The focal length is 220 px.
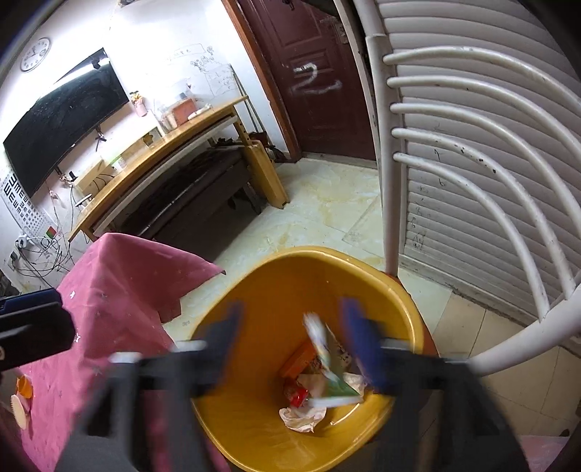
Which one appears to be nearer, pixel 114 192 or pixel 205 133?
pixel 114 192

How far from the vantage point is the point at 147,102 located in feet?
3.49

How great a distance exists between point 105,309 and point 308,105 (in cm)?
166.0

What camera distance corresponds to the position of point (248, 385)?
0.937 feet

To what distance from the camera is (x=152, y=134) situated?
1216 mm

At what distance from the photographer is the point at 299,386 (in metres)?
0.33

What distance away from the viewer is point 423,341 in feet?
0.47

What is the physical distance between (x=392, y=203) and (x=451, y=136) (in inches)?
11.40

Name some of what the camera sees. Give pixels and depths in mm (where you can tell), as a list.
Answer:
- red wrapper (296,393): 313 mm
- round yellow plastic bin (225,421): 178 mm
- green-and-white packet (326,367)

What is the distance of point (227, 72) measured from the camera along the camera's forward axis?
138.1 centimetres

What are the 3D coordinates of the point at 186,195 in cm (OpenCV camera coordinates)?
(-53.4, -26.6, 101.6)

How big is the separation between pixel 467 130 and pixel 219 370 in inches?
23.12

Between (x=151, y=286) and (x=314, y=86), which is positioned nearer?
(x=151, y=286)

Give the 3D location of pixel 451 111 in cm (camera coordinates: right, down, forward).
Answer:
(16.1, -13.7, 14.8)

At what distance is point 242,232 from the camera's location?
1403 millimetres

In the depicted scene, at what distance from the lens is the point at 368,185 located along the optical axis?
1.33 metres

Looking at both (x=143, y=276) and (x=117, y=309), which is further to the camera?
(x=143, y=276)

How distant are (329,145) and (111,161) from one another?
1.61 meters
